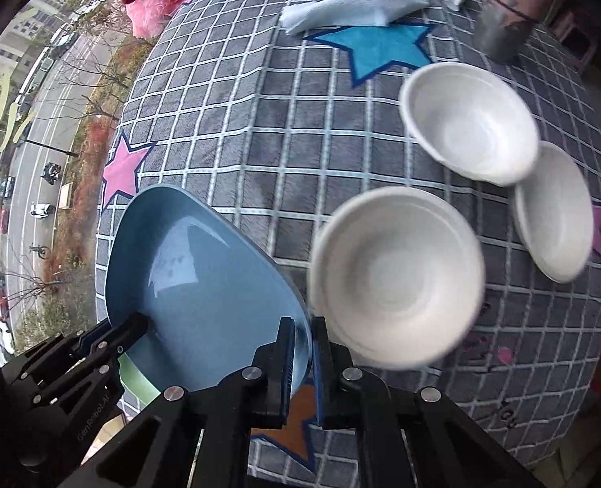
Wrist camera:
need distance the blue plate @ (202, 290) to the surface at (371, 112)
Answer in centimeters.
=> Measured in 3D, the distance from the blue plate @ (202, 290) to the surface at (371, 112) is 21.0 centimeters.
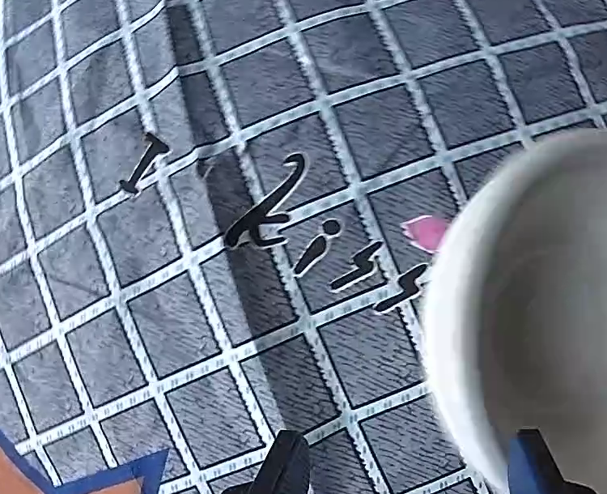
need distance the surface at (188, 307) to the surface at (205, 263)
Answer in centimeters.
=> Measured in 3D, the distance from the surface at (188, 307) to the surface at (205, 263) is 1.9 centimeters.
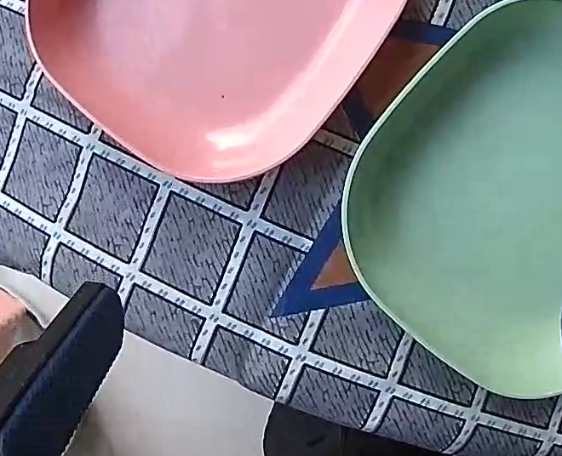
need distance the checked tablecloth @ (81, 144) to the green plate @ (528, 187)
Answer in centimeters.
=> Measured in 3D, the distance from the checked tablecloth @ (81, 144) to the green plate @ (528, 187) is 18.3 centimeters.
